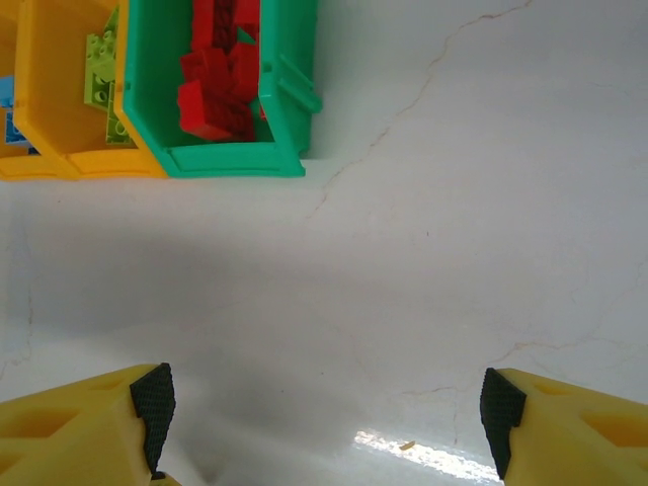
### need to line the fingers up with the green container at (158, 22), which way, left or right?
Left, as far as I can tell.

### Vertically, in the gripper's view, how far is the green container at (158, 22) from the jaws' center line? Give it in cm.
Go 8.7 cm up.

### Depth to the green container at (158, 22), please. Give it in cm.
29.1 cm or so.

